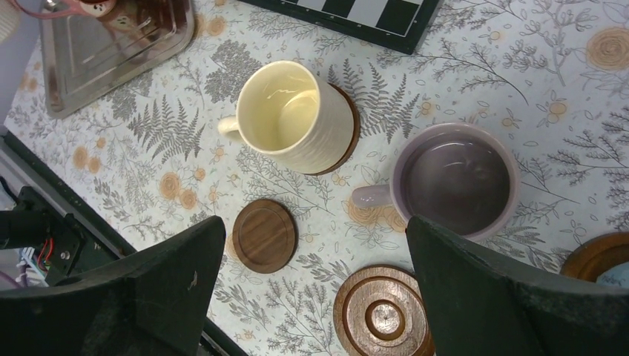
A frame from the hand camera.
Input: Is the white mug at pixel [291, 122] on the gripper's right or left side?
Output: left
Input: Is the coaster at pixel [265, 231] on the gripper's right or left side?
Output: left
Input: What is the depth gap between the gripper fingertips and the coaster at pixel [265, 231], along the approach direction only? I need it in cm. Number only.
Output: 12.3
